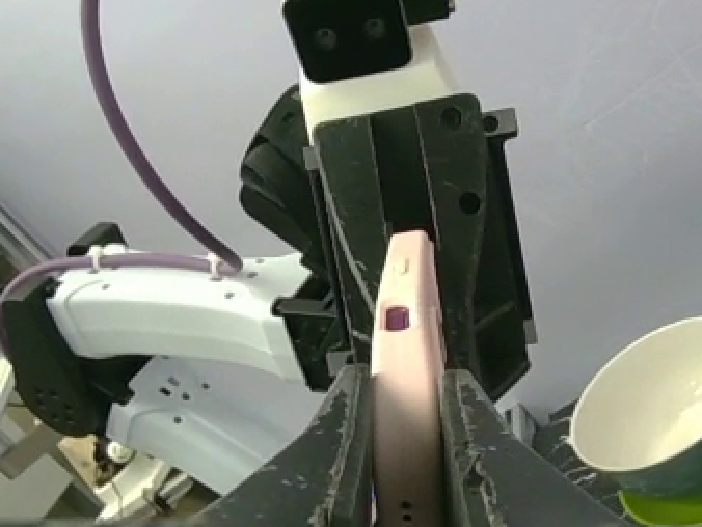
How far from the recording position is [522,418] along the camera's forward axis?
2.801ft

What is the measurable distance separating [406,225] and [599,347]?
1.987 feet

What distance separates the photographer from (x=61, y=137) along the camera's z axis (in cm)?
83.6

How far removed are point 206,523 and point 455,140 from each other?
21.5cm

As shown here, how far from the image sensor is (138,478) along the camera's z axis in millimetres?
1487

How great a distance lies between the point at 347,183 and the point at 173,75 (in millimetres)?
559

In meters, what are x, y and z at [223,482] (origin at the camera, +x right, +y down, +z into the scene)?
(-0.087, 0.150, 0.564)

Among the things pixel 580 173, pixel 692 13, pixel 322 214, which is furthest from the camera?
pixel 580 173

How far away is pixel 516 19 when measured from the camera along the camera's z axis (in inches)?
28.32

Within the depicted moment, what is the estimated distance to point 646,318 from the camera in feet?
2.65

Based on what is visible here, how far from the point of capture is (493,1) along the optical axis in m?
0.72

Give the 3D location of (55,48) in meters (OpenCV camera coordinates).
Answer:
(-0.280, -0.205, 0.800)

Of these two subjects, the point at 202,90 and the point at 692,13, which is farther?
the point at 202,90

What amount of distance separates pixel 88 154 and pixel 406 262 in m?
0.70

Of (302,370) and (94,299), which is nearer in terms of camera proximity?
(302,370)

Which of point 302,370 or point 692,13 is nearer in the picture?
point 302,370

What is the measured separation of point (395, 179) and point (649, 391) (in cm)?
42.9

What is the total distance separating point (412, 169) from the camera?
28.7 centimetres

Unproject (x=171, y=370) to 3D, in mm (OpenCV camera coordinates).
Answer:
(-123, 74, 575)

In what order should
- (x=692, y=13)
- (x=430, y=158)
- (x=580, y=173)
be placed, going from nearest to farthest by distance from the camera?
(x=430, y=158) → (x=692, y=13) → (x=580, y=173)

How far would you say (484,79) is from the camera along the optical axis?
2.444 ft

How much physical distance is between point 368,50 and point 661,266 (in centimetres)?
57.5

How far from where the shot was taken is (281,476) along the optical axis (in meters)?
0.09
